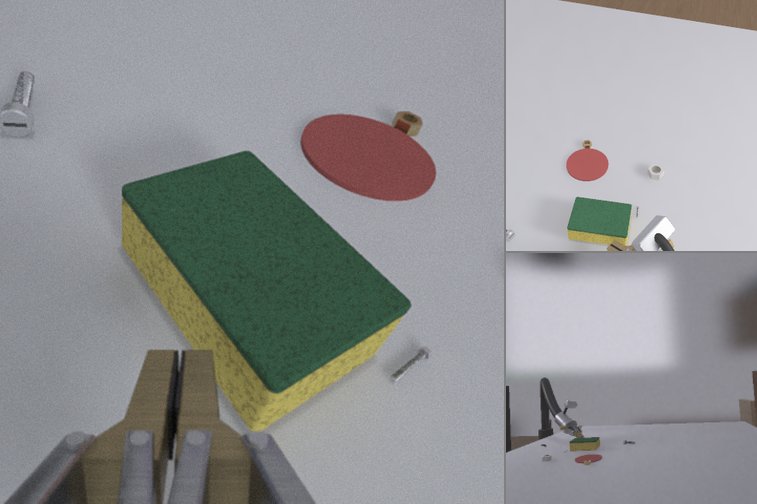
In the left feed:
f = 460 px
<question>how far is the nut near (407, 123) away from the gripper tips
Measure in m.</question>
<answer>The distance from the fingertips to the nut near (407, 123) is 0.283 m.</answer>
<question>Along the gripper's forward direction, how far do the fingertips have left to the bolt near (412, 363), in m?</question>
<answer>The fingertips would draw even with the bolt near (412, 363) after a forward move of 0.043 m.</answer>
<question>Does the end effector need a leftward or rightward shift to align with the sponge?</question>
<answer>From the hand's current position, the sponge is to the right.</answer>
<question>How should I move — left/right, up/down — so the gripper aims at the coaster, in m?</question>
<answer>The lateral and vertical move bringing the gripper in line with the coaster is 0.118 m right and 0.042 m up.</answer>
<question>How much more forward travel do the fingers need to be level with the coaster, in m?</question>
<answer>The remaining forward travel before the fingers are even with the coaster is 0.187 m.</answer>
